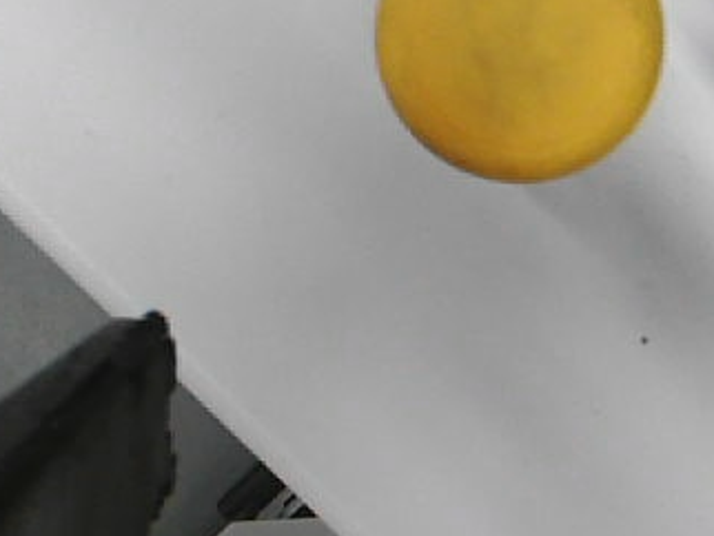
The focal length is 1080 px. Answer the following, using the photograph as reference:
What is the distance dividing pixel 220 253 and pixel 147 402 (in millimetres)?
110

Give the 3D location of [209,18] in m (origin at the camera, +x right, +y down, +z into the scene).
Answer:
(-0.029, -0.049, 0.213)

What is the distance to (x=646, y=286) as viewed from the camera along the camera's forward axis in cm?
21.9

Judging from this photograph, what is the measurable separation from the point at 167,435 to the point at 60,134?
0.370 feet

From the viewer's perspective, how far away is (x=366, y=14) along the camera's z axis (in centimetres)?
21.0

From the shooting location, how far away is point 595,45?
135mm

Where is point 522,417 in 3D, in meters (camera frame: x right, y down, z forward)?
(0.034, 0.031, 0.228)

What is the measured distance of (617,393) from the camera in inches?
8.86

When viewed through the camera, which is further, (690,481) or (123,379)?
(690,481)

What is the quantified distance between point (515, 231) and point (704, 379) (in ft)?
0.16

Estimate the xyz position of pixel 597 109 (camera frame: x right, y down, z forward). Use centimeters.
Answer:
(3.1, -2.0, 13.8)

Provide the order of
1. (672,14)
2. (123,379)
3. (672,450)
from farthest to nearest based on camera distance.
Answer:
1. (672,450)
2. (672,14)
3. (123,379)

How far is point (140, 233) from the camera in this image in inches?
8.84

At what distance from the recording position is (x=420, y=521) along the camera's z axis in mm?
235

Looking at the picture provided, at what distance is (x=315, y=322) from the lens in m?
0.23

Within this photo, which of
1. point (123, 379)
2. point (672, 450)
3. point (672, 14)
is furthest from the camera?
point (672, 450)

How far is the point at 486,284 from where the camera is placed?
0.727ft

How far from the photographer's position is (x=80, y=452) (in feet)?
0.32

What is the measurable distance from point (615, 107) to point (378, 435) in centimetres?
11.2

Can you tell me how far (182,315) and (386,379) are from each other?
43mm

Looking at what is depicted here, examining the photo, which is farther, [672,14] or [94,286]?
[94,286]

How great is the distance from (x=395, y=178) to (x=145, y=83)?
53 mm
